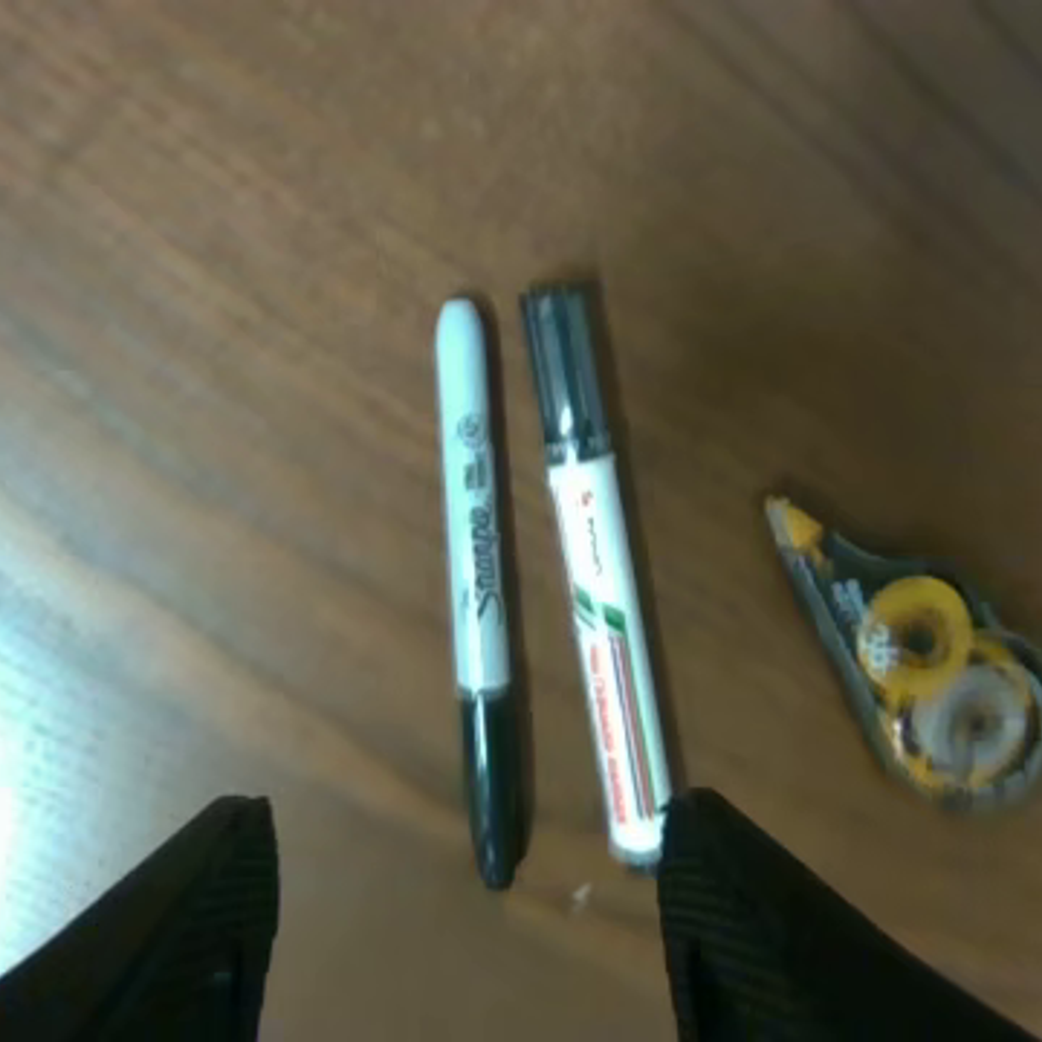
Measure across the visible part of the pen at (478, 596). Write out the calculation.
Actual size ≈ 14.0 cm
Opposite edges: (455, 299), (502, 887)
Size in pixels = √((502 - 455)² + (887 - 299)²) = 590 px
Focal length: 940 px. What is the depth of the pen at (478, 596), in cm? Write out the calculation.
Depth = focal length × actual size / size in pixels = 940 × 14.0 / 590 = 22.3 cm
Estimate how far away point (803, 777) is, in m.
0.24
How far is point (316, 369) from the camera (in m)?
0.21
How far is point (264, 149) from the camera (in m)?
0.20
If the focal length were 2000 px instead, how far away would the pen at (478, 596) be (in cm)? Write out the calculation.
Depth = focal length × actual size / size in pixels = 2000 × 14.0 / 590 = 47.5 cm
